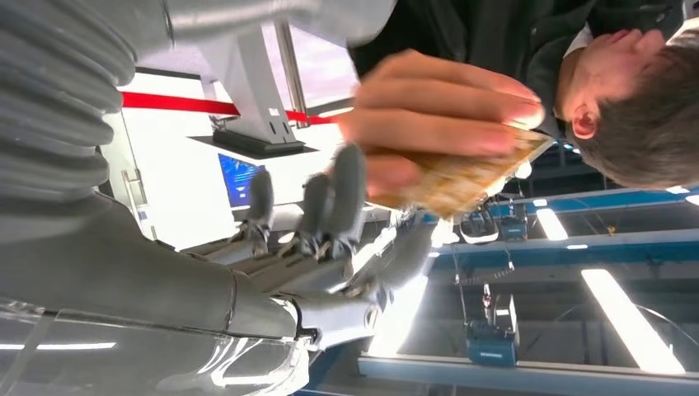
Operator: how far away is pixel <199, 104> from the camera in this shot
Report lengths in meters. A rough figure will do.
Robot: 1.2
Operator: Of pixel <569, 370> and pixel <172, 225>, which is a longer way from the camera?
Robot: pixel <172, 225>
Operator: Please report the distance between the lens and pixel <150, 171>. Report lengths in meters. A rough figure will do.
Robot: 2.6
